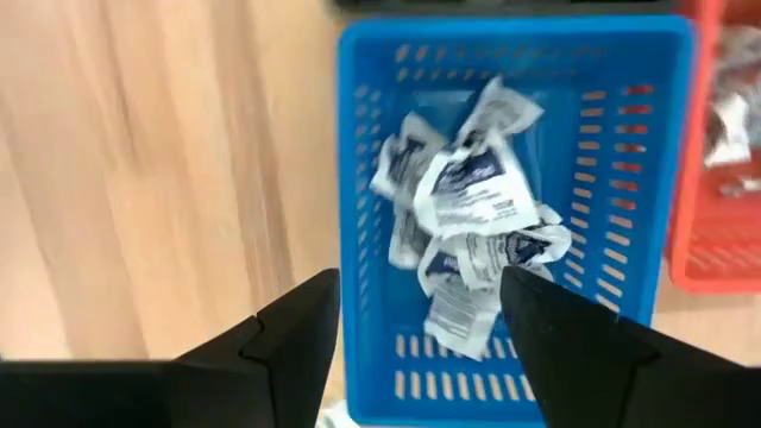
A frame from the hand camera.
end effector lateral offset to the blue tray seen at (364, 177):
Left 1.8 cm.
